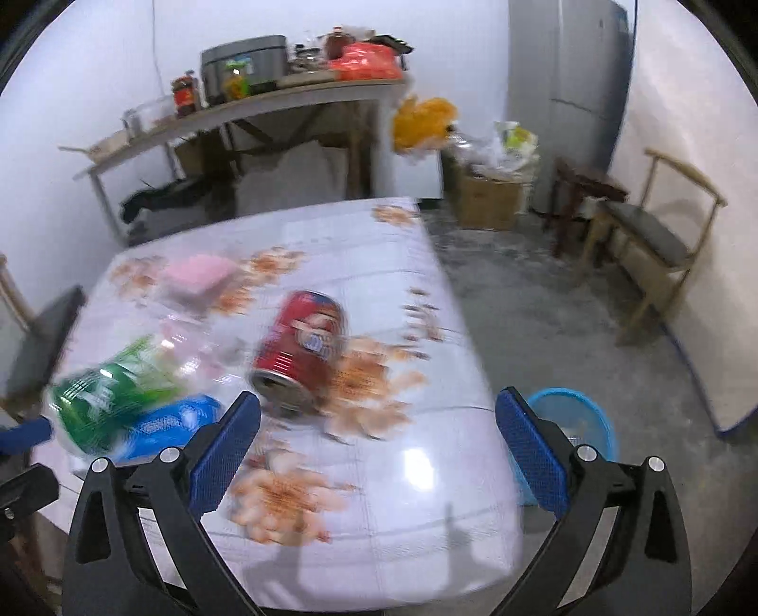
1. Checking: how far is the blue trash basket at <580, 426> from my camera right now in cm?
It's about 49.9 cm away.
2. How wide does the red can at <300, 353> measure in cm?
6.5 cm or so.
3. Which is nearer to us in this shot, the cluttered shelf table at <266, 104> or the red can at <300, 353>?
It looks like the red can is nearer.
4. In this image, which is closer: the blue box at <171, 421> or the small stool at <585, 189>?
The blue box is the nearer one.
5. So how far is the cluttered shelf table at <266, 104> from the pink pack at <199, 277> in cm?
About 54.7 cm, straight-line.
6. From where this photo was taken, how far away is the cardboard box at <488, 199> in cm?
127.1 cm or so.
7. In terms of depth, which comes first from the camera: the flowered table at <426, 511> or the pink pack at <199, 277>?
The nearer one is the flowered table.
